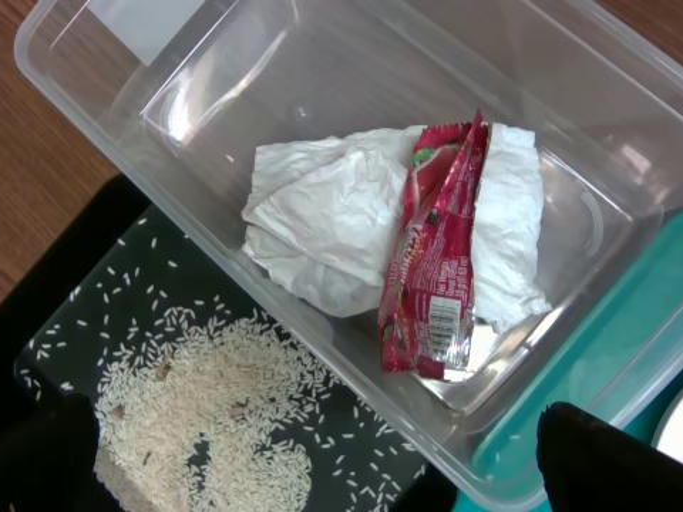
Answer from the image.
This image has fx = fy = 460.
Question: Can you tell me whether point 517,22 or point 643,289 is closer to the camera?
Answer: I'd say point 517,22.

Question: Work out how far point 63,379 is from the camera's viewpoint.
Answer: 0.304 metres, roughly.

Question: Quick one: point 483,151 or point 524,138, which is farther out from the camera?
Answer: point 524,138

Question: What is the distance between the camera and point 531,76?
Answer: Its depth is about 0.266 metres.

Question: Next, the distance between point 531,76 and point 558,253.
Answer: Looks like 0.105 metres.

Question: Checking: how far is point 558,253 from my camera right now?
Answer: Approximately 0.284 metres.

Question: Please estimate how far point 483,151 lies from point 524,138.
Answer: Somewhere around 0.061 metres.

